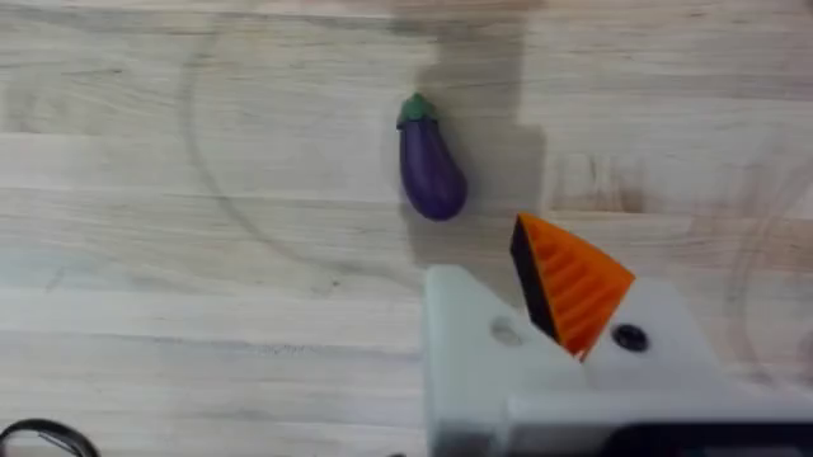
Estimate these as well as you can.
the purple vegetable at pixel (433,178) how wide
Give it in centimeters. Approx. 3.8 centimeters
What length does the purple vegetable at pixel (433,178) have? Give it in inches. Approx. 3.4 inches
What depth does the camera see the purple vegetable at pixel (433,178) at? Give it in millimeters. Approx. 331 millimeters
